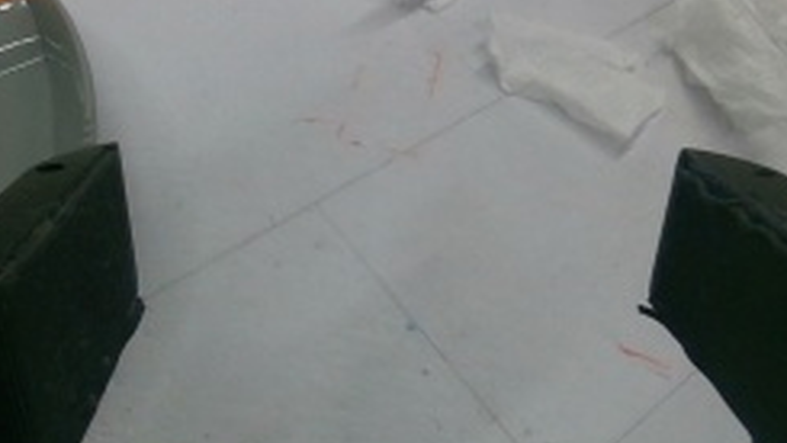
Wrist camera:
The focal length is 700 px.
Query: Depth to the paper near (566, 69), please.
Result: 0.216 metres.
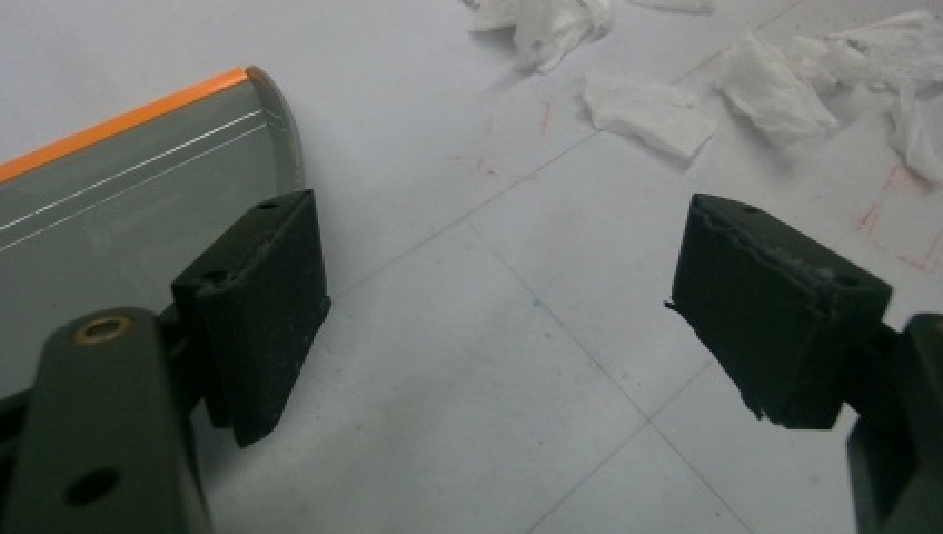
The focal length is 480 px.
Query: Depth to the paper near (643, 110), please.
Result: 0.203 metres.
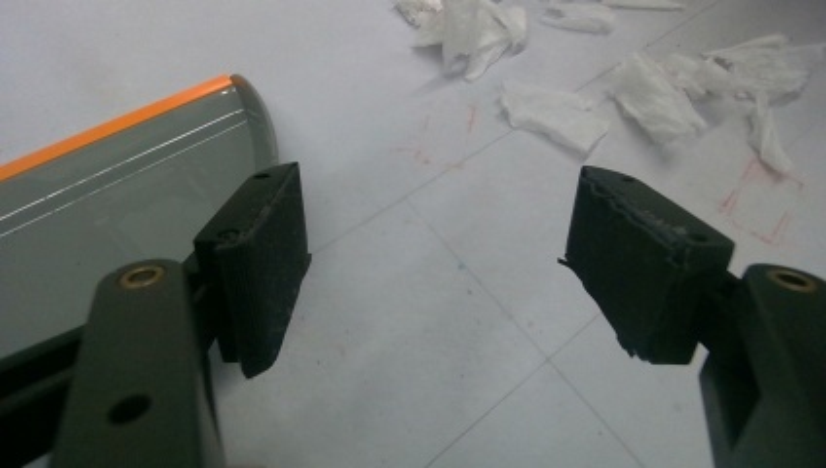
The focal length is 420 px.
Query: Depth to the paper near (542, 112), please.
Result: 0.219 metres.
